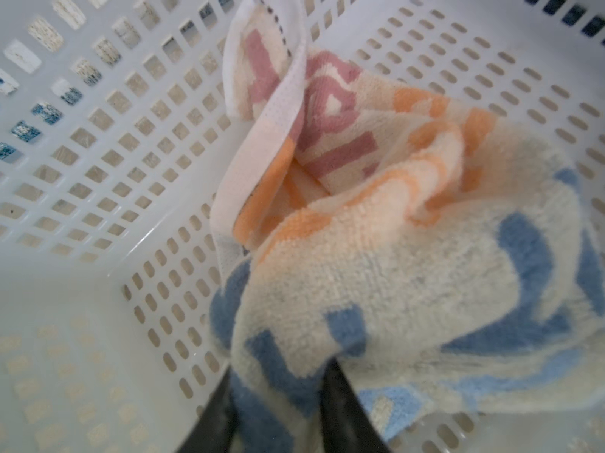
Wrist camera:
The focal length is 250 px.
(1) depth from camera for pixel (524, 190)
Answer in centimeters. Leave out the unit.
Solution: 7.3
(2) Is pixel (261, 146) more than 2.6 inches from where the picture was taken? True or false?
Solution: true
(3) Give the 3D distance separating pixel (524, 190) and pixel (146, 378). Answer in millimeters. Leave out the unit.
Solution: 175
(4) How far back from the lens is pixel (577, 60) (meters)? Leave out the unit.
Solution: 0.147
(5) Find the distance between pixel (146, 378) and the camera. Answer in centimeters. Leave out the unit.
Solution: 13.0
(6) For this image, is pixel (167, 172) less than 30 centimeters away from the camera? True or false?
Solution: true
